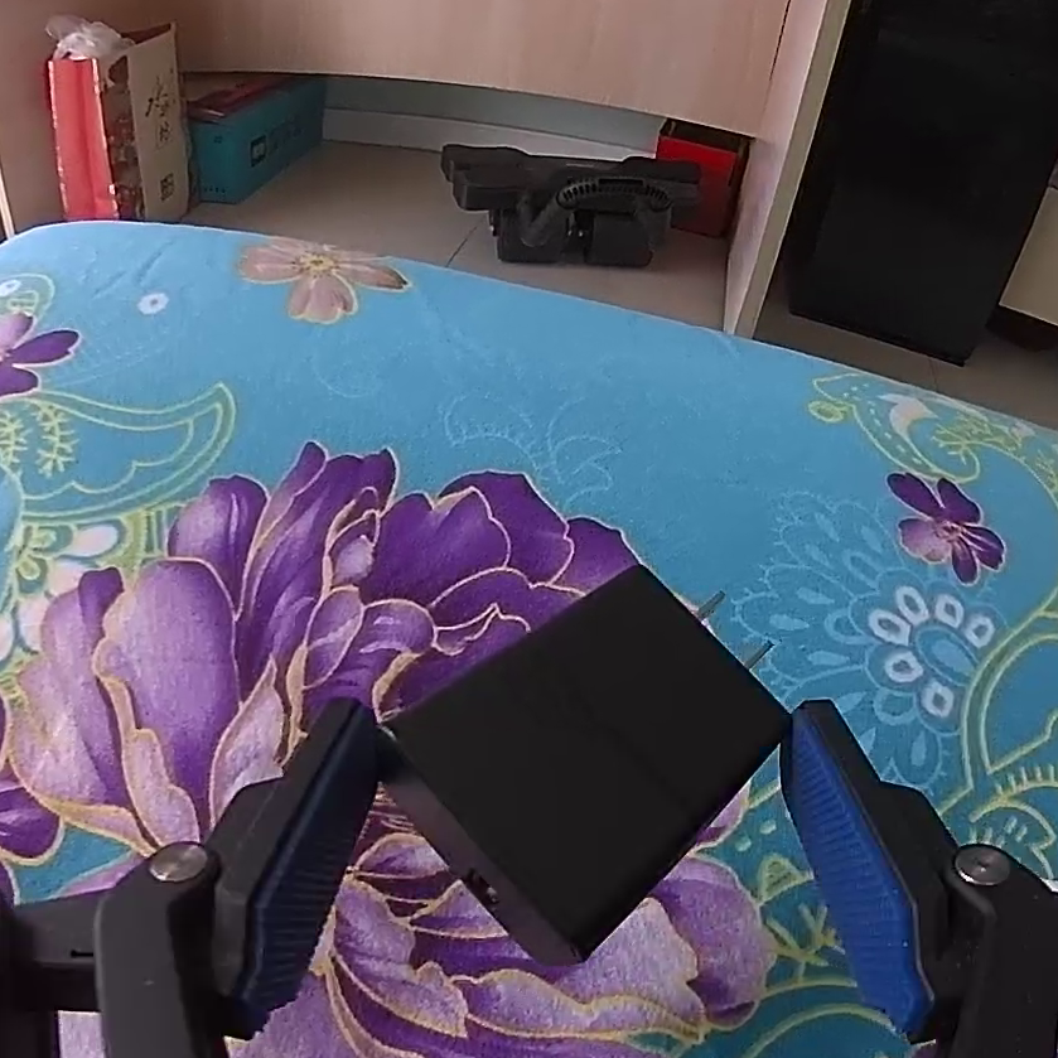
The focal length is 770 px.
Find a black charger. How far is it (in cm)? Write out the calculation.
Position in the image: (574, 763)
Opposite edges: (495, 656), (680, 857)
Size in the image = √((680 - 495)² + (857 - 656)²) = 273 px
Actual size ≈ 3.8 cm
Depth = focal length × actual size / size in the image = 770 × 3.8 / 273 = 10.7 cm
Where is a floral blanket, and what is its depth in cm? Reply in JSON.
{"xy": [49, 564], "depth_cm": 18.7}
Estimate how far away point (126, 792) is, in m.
0.15
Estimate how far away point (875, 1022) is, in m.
0.14
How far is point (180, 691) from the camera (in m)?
0.17
